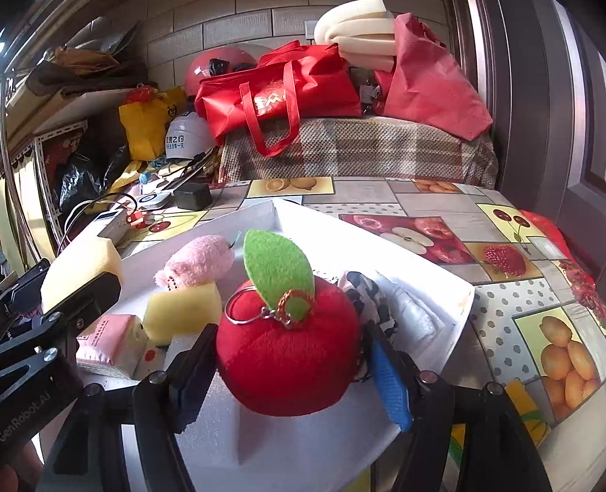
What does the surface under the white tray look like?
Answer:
A table cover with a fruit and tile pattern
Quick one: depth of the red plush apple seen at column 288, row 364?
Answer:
8.3cm
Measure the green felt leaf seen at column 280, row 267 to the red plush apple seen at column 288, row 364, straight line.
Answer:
3.8cm
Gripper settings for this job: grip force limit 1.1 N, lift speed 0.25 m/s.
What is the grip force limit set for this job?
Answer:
The grip force limit is 1.1 N.
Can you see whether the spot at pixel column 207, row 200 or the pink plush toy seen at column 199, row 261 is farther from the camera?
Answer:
The spot at pixel column 207, row 200
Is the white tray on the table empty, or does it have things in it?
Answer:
It has things in it
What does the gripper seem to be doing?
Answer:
It seems to be picking up or placing a red plush apple at the white tray.
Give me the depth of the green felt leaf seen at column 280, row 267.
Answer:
9.9cm
